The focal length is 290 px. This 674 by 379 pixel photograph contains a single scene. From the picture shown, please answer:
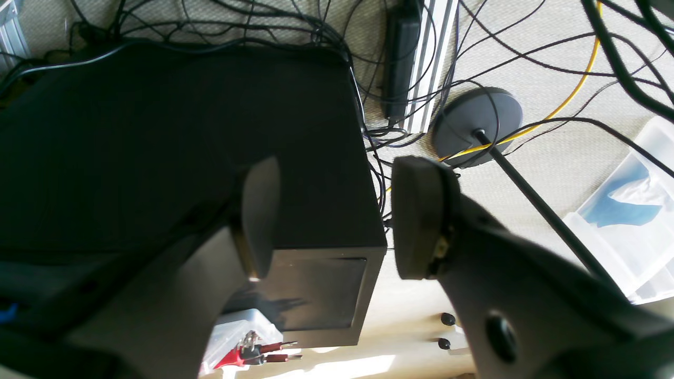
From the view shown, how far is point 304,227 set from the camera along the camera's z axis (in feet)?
0.778

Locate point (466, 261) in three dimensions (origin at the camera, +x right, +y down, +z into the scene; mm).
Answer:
(34, 19, 79)

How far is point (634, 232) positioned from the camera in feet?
3.236

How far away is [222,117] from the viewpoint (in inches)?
13.79

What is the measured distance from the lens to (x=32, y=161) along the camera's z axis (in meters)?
0.273

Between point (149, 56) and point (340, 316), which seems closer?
point (340, 316)

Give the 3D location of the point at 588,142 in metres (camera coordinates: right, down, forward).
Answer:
(0.735, -0.149, 0.847)

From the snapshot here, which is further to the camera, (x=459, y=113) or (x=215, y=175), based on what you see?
(x=459, y=113)

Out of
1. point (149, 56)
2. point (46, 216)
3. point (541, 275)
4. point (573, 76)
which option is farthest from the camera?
point (573, 76)

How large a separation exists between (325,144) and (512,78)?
0.586 metres

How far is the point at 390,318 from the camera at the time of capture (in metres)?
1.359

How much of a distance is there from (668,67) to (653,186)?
372 mm

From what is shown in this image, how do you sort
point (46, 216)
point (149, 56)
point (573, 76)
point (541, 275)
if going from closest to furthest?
point (541, 275), point (46, 216), point (149, 56), point (573, 76)

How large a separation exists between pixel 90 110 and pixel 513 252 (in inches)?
18.12

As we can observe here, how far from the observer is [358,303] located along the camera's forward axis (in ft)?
0.964

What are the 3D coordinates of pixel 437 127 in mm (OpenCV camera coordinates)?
(233, -161, 703)

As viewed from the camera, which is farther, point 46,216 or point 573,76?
point 573,76

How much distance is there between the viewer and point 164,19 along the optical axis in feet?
1.721

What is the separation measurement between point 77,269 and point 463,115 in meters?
0.726

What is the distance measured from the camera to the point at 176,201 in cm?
25.1

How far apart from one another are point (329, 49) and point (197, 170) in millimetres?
378

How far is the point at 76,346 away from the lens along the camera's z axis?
0.150ft

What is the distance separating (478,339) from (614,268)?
1.382 m
